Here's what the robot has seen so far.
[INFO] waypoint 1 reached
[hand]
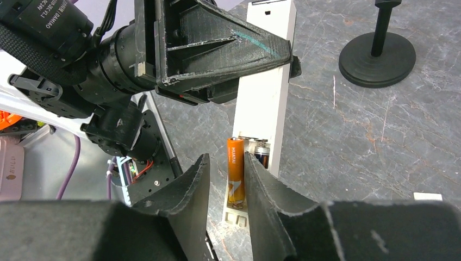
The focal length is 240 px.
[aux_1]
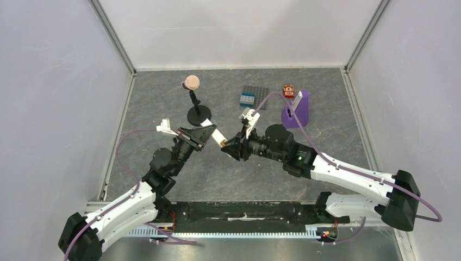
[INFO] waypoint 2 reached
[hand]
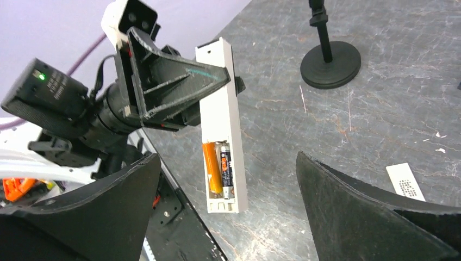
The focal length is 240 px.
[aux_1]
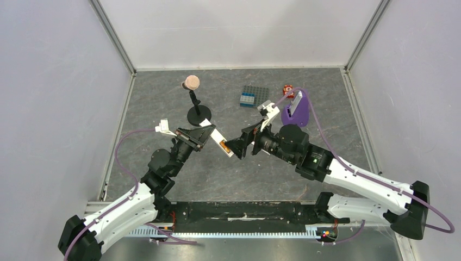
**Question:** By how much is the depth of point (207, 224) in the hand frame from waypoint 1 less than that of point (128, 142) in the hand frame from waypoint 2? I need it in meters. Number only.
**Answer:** 0.268

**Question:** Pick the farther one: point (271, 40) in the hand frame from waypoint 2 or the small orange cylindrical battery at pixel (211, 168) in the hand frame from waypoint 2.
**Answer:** point (271, 40) in the hand frame from waypoint 2

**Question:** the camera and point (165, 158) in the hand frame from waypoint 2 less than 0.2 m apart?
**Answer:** No.

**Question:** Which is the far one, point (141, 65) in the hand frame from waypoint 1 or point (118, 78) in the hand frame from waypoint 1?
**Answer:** point (118, 78) in the hand frame from waypoint 1

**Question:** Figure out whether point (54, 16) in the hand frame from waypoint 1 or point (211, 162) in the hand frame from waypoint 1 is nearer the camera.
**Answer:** point (54, 16) in the hand frame from waypoint 1

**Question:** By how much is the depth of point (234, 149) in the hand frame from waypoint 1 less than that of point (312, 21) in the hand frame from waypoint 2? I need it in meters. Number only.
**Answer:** 0.218

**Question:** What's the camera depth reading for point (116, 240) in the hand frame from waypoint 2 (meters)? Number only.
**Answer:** 0.093

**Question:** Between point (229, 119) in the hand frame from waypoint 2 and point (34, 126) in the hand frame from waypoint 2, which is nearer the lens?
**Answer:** point (229, 119) in the hand frame from waypoint 2

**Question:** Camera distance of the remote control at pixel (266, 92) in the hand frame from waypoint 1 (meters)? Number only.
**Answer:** 0.149

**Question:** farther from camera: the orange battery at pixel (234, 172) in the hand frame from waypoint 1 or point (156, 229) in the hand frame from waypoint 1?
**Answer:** orange battery at pixel (234, 172) in the hand frame from waypoint 1

